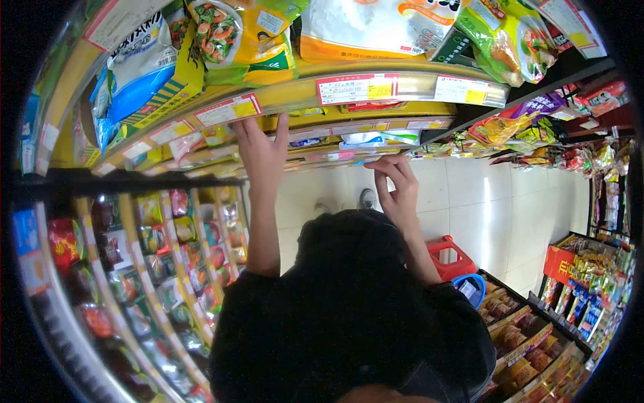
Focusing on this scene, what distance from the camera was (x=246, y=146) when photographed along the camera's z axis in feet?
1.012

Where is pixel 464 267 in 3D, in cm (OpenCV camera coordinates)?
(90.1, 46.4, 109.6)

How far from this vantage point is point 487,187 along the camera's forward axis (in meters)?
1.372

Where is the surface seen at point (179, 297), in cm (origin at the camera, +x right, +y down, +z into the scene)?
(-65.5, 43.8, 64.9)

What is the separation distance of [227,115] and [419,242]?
40.1 centimetres

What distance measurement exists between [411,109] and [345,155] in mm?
431

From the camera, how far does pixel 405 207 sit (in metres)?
0.344

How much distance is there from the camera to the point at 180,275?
68.1 centimetres

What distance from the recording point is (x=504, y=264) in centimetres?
147.0

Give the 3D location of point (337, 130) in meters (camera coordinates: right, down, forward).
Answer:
(0.019, -0.140, 0.418)

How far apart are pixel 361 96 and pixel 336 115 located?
0.173m

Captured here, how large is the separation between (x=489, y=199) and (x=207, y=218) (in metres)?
2.120

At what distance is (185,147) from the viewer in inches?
15.18

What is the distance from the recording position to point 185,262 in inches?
29.87

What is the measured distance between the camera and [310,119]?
0.376 meters

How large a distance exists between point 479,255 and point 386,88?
2.019 meters

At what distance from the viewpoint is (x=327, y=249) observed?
471 mm
